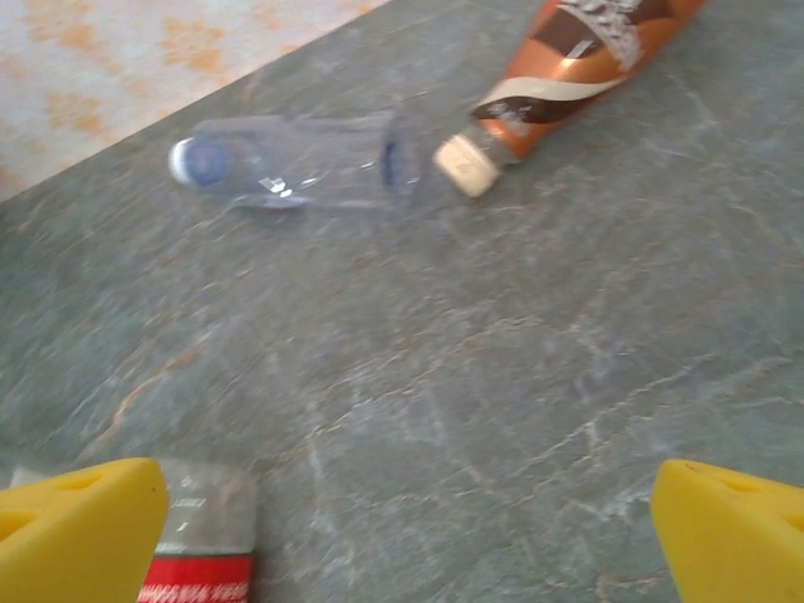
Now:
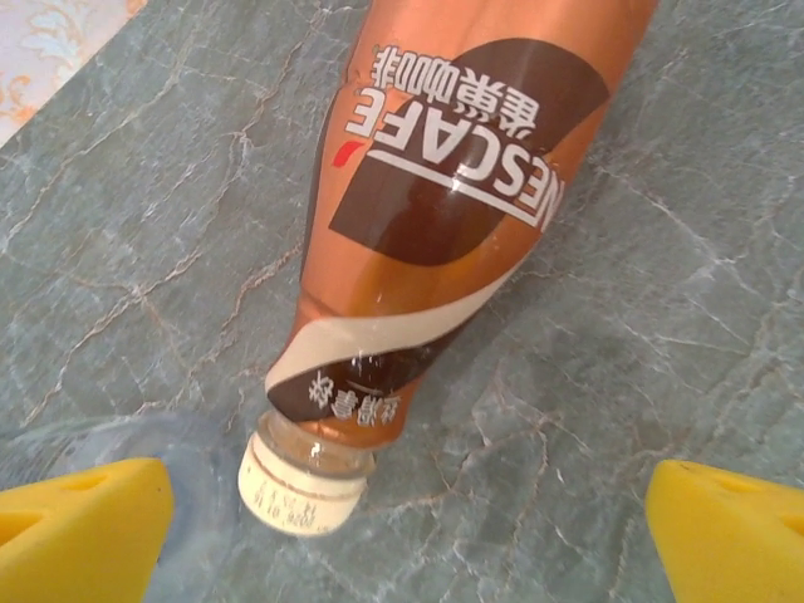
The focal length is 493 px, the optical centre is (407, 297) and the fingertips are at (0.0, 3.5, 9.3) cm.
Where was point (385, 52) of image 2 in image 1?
out of view
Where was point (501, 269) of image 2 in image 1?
[604, 78]
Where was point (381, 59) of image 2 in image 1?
out of view
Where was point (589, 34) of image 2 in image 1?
out of view
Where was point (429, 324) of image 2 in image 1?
[564, 91]
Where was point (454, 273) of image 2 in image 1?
[583, 65]
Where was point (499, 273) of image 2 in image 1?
[602, 80]
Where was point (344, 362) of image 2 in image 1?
[516, 97]
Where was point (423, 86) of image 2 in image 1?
out of view
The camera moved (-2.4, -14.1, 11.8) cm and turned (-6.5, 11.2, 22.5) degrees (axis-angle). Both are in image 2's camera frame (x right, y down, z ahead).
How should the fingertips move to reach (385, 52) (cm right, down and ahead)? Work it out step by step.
Match in image 1: out of view, so can't triangulate
Depth by eye ≈ 9.4 cm
Right of the camera = (x - centre x) × depth / focal length = (385 - 407) × 9.4 / 493 = -0.4 cm
Down from the camera = (y - centre y) × depth / focal length = (52 - 297) × 9.4 / 493 = -4.7 cm
Offset = (right, down, depth) - fingertips = (-0.4, -4.7, 9.4) - (0.0, 3.5, 9.3) = (-0.4, -8.2, 0.1) cm
Between the fingers? no
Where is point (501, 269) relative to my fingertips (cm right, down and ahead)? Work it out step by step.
Match in image 1: (604, 78)
Lens distortion: small
Corrected for the turn = (604, 78) rotated by (6.5, -11.2, -22.5) degrees = (401, -24)
Disparity in y = -24 - 269 = -293 px
Pixels from centre = -24 - 297 = -321 px
Depth = (focal length × move down - pixels from centre × move ahead) / disparity = (493 × (-14.1) - (-321) × 11.8) / (-293) = (-6951.3 - (-3787.8)) / (-293) = -3163.5 / (-293) = 10.8 cm
Right of the camera = (x - centre x) × depth / focal length = (501 - 407) × 10.8 / 493 = 2.1 cm
Down from the camera = (y - centre y) × depth / focal length = (269 - 297) × 10.8 / 493 = -0.6 cm
Offset = (right, down, depth) - fingertips = (2.1, -0.6, 10.8) - (0.0, 3.5, 9.3) = (2.1, -4.1, 1.5) cm
Between the fingers? no
